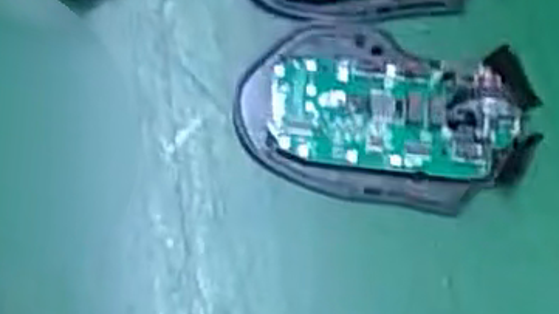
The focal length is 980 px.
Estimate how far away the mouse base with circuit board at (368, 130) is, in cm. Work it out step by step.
Opposite edges: (234, 96), (542, 138)
Actual size: about 12.3 cm
Apparent size = sqrt((542 - 234)^2 + (138 - 96)^2) = 311 px
Distance = focal length * actual size / apparent size = 980 * 12.3 / 311 = 38.8 cm
